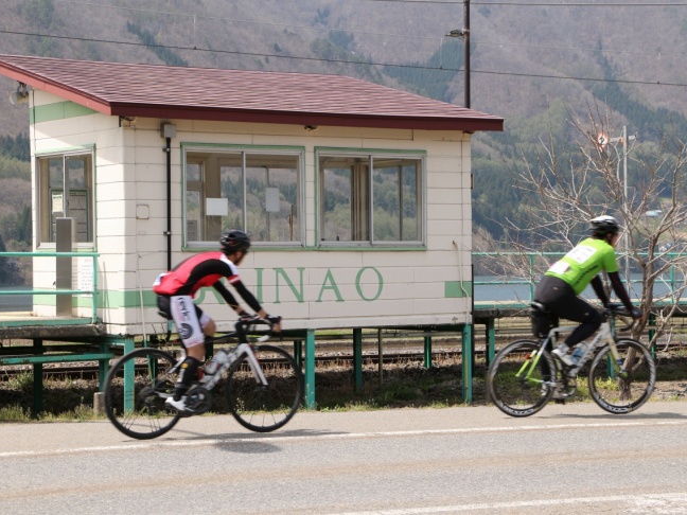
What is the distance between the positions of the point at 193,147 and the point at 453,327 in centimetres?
526

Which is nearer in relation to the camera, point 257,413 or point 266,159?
point 257,413

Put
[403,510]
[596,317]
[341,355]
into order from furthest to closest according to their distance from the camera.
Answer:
1. [341,355]
2. [596,317]
3. [403,510]

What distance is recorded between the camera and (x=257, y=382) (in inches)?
433

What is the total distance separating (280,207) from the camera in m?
18.0

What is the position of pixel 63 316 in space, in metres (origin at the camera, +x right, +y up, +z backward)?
(-3.92, -0.82, -17.76)

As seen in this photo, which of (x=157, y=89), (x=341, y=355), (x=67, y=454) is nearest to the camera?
(x=67, y=454)

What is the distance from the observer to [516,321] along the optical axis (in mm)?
39398

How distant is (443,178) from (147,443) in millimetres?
9948

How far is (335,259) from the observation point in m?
18.3

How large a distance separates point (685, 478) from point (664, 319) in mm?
10584

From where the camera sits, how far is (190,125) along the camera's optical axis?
676 inches

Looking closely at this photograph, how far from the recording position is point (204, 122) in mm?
17280

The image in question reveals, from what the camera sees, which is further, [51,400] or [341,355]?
[341,355]

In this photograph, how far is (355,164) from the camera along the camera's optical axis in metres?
18.8

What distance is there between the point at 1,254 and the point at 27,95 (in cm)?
369

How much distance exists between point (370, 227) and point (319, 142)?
155 centimetres

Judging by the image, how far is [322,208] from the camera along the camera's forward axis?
1838cm

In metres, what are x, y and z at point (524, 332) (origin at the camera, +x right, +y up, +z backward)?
(4.57, -1.89, -32.06)

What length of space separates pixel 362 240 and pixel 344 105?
199 centimetres

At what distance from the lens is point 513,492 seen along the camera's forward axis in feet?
26.6

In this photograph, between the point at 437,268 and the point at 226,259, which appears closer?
the point at 226,259

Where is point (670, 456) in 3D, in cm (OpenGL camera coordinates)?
(244, -148, -945)
